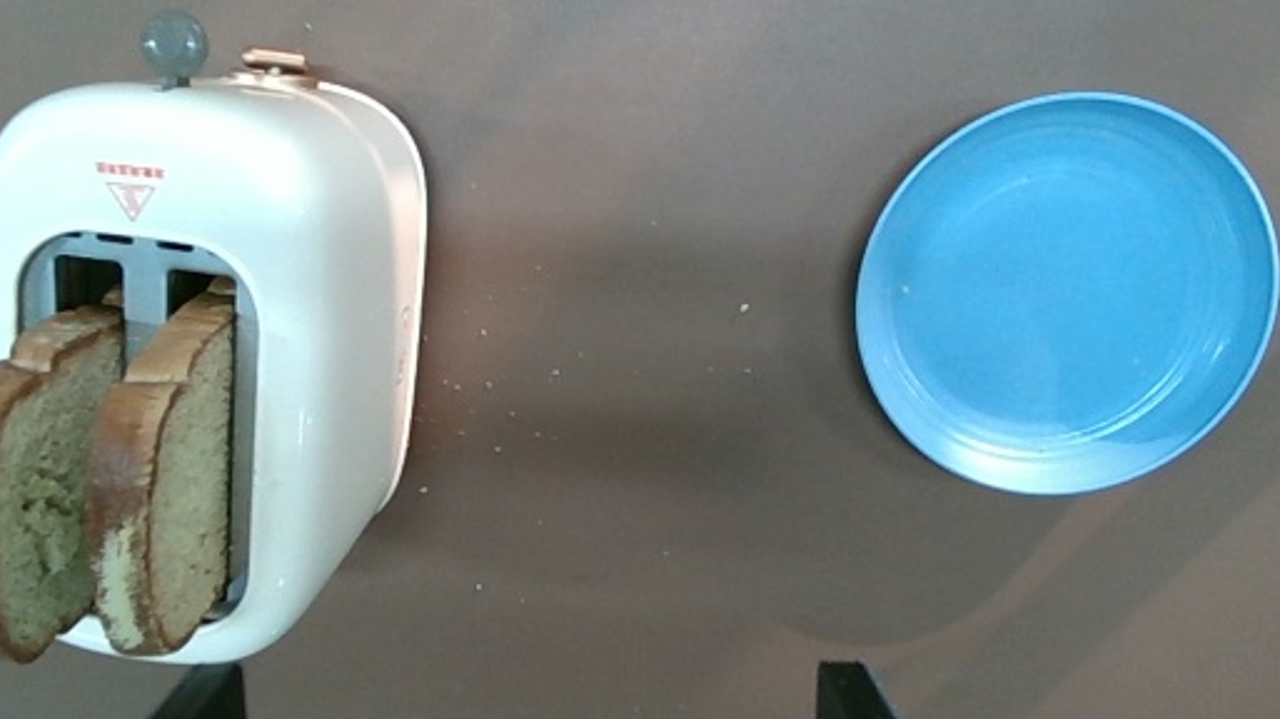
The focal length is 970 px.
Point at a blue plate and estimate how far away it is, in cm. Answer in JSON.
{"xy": [1069, 293], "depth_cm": 48.4}
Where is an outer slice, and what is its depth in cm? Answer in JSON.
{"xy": [8, 490], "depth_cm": 29.9}
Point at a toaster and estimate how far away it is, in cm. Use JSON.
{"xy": [270, 178], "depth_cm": 33.4}
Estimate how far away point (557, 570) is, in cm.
53.9
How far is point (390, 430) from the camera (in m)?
0.46
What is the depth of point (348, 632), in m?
0.56
